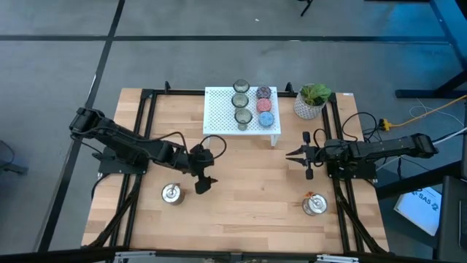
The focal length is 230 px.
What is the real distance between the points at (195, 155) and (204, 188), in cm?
14.2
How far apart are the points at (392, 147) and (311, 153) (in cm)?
28.2
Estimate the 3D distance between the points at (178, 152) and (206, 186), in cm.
15.6
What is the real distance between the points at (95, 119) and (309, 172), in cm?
76.2
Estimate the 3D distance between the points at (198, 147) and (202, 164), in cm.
15.3
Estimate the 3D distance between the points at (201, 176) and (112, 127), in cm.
33.9
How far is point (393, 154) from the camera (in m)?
0.878
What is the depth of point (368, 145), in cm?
85.3
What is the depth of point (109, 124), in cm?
67.6
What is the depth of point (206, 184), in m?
0.805
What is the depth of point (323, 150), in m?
0.894
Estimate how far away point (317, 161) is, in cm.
84.8
